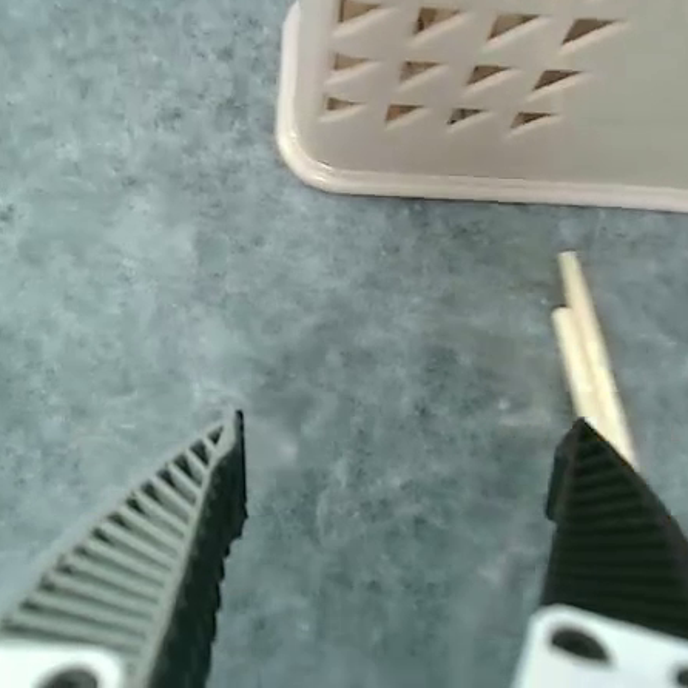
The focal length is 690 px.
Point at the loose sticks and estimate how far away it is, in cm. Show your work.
Position in the image: (591, 369)
Opposite edges: (565, 368), (609, 356)
Apparent size = √((609 - 565)² + (368 - 356)²) = 46 px
True size ≈ 1.3 cm
Depth = focal length × true size / apparent size = 690 × 1.3 / 46 = 19.5 cm
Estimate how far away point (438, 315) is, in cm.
18.8
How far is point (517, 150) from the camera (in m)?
0.183
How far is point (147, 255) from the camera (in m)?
0.187
